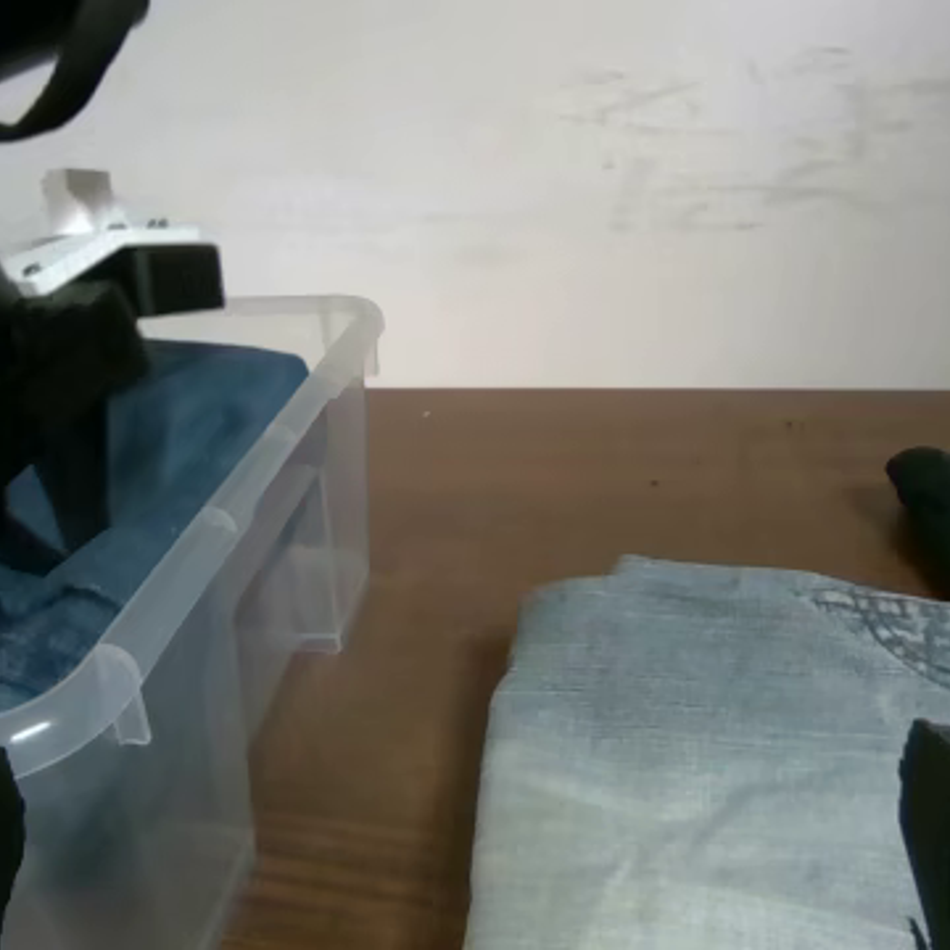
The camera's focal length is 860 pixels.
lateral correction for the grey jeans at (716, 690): Right
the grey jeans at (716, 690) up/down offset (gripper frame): Down by 4.2 inches
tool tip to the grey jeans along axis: 5.8 inches
